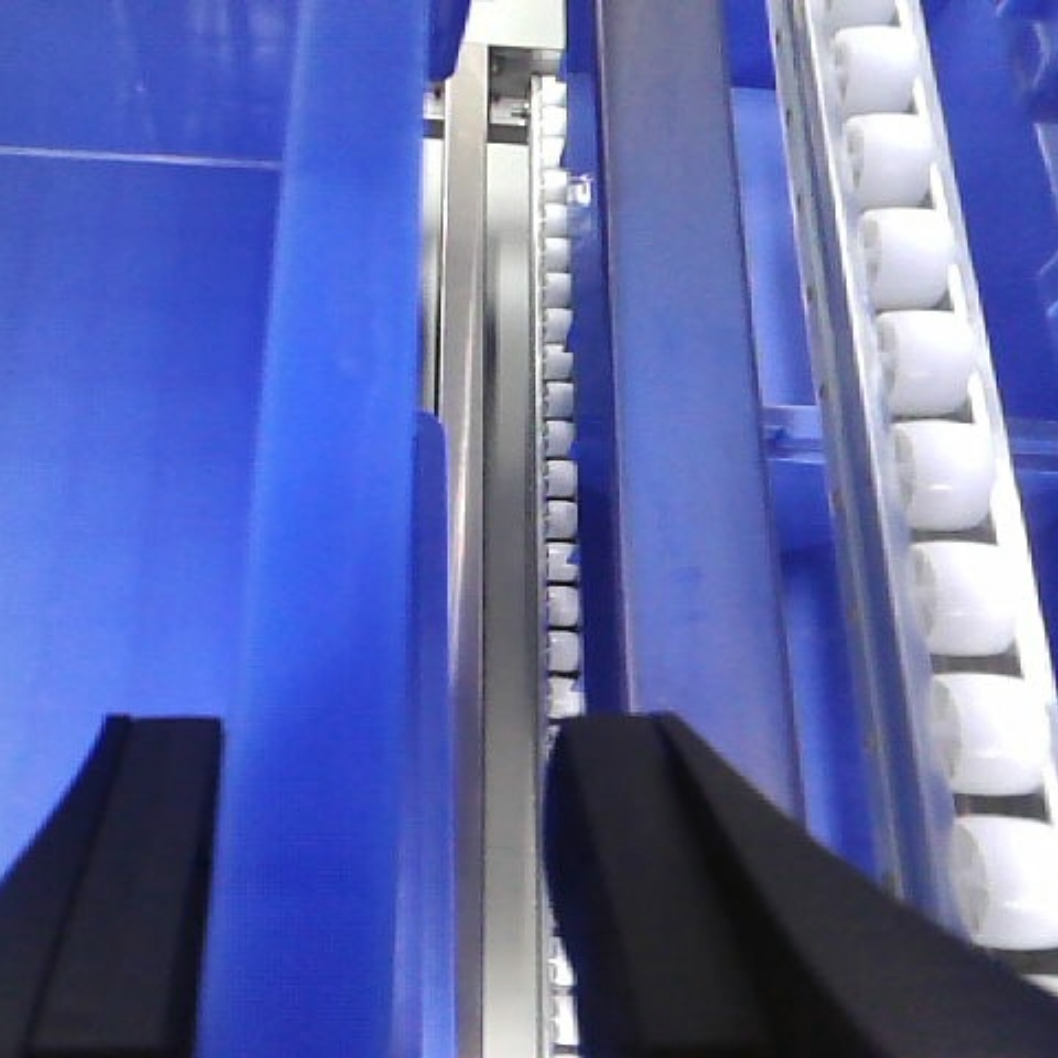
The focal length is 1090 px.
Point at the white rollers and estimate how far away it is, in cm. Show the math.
Location: (915, 378)
Edge pixels: (923, 314), (934, 417)
Apparent size = √((934 - 923)² + (417 - 314)²) = 104 px
Physical size ≈ 2.9 cm
Depth = focal length · physical size / apparent size = 1090 · 2.9 / 104 = 30.4 cm
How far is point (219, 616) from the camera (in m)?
0.274
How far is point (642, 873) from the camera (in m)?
0.089
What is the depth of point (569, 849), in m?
0.103
